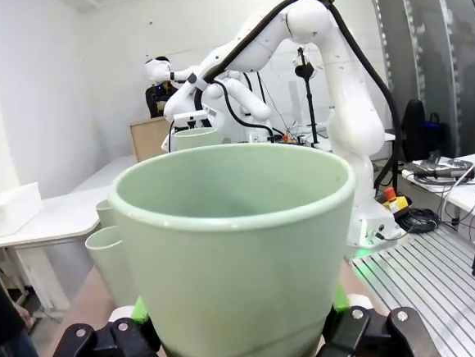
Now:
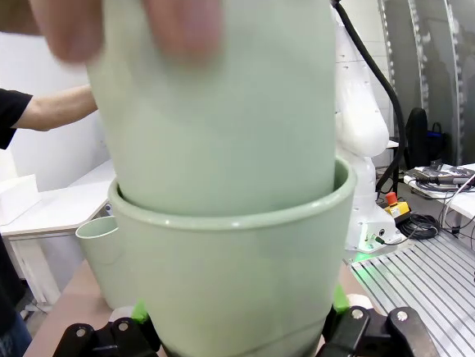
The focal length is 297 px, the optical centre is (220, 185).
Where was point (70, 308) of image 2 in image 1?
[82, 316]
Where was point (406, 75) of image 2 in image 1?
[402, 66]
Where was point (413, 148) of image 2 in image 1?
[412, 139]
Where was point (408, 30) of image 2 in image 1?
[402, 22]
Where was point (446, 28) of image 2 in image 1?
[440, 18]
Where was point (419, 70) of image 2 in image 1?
[415, 61]
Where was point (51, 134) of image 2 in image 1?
[52, 139]
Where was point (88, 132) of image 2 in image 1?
[89, 135]
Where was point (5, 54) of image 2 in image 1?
[1, 64]
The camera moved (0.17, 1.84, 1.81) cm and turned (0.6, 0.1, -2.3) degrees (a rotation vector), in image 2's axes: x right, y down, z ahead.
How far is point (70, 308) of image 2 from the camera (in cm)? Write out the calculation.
Match in image 1: (82, 316)
Lens distortion: too large to triangulate
Depth ~ 50.1 cm
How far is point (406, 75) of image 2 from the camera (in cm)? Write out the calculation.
Match in image 1: (402, 66)
Lens distortion: too large to triangulate
Depth ~ 300.6 cm
